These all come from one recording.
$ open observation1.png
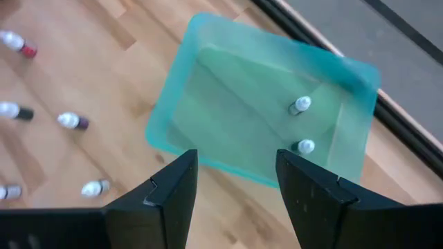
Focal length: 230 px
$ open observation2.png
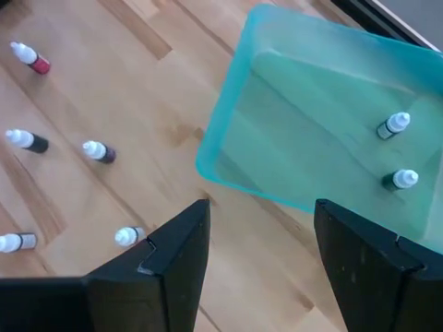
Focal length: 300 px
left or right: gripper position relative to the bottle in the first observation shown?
Right
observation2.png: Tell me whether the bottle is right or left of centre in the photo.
Left
